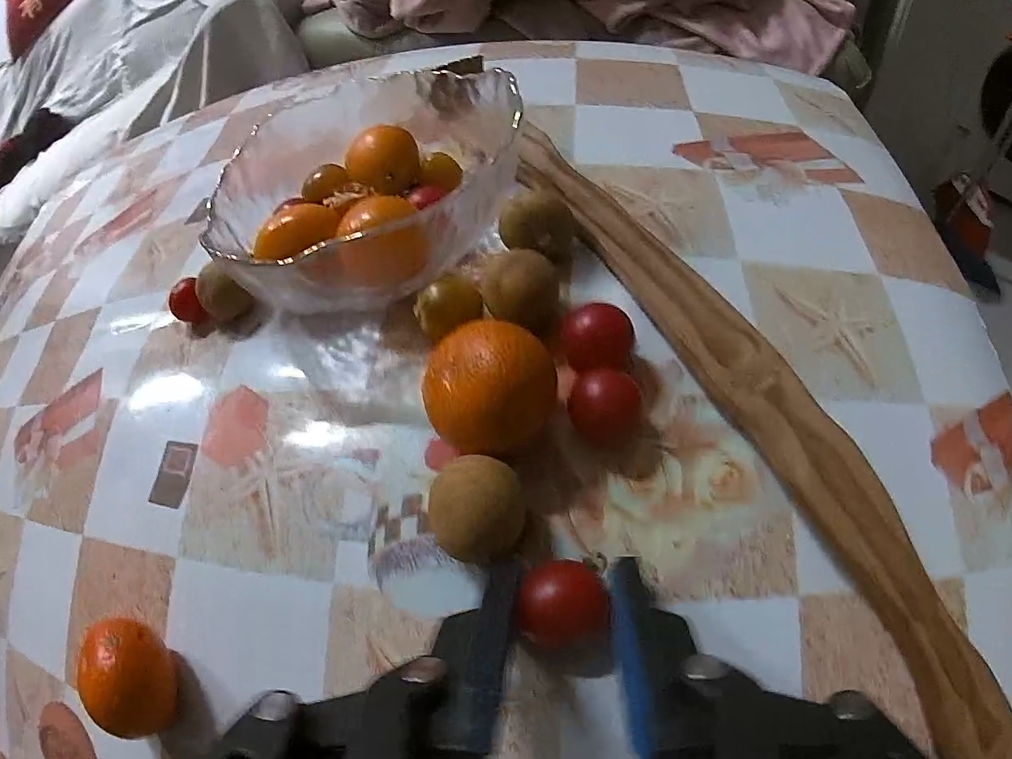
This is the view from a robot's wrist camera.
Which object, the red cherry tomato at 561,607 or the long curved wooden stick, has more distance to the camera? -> long curved wooden stick
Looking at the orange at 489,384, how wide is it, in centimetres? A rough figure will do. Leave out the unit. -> 4
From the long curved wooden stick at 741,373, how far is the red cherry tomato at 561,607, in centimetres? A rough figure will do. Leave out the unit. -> 9
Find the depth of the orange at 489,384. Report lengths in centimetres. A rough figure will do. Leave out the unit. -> 12
